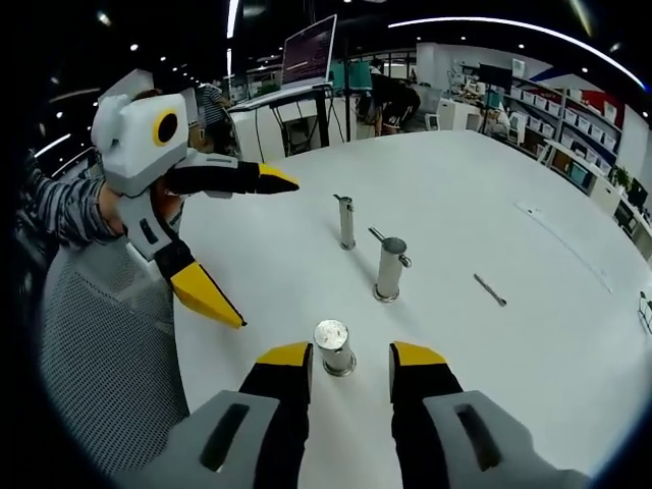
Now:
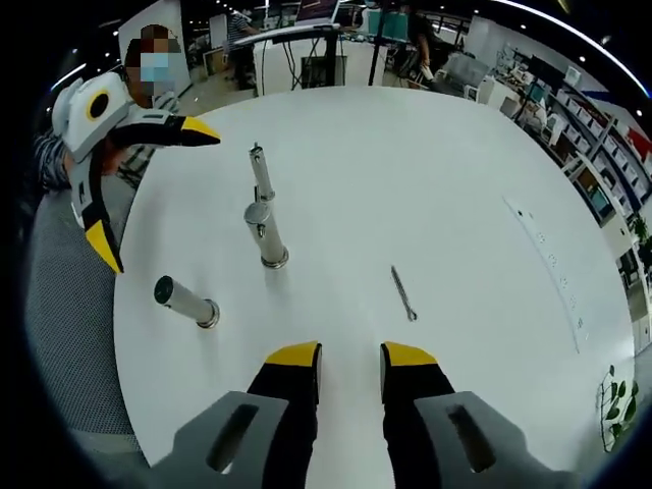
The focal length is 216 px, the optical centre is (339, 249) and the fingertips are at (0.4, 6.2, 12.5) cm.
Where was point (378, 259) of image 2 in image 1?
[461, 271]
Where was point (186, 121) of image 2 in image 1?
[261, 167]
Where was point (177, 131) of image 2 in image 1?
[253, 177]
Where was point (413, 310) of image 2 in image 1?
[501, 298]
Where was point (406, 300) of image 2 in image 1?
[493, 293]
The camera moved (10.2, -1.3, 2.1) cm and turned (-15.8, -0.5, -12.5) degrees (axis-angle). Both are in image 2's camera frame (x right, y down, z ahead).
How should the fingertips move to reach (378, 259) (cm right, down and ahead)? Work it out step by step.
In image 1: (461, 271)
Lens distortion: too large to triangulate
Depth ≈ 19.6 cm
Right of the camera = (x − centre x) × depth / focal length = (378 − 339) × 19.6 / 216 = 3.5 cm
Down from the camera = (y − centre y) × depth / focal length = (259 − 249) × 19.6 / 216 = 0.9 cm
Offset = (right, down, depth) − fingertips = (3.5, 0.9, 19.6) − (0.4, 6.2, 12.5) = (3.1, -5.3, 7.1) cm
Between the fingers? no
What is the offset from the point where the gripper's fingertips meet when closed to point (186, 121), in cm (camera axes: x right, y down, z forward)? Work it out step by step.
In image 1: (261, 167)
Lens distortion: too large to triangulate
Depth ≈ 14.9 cm
Right of the camera ≈ -15.5 cm
Down from the camera ≈ -13.0 cm
Offset = (right, down, depth) − fingertips = (-15.5, -13.0, 14.9) − (0.4, 6.2, 12.5) = (-15.9, -19.2, 2.4) cm
Between the fingers? no
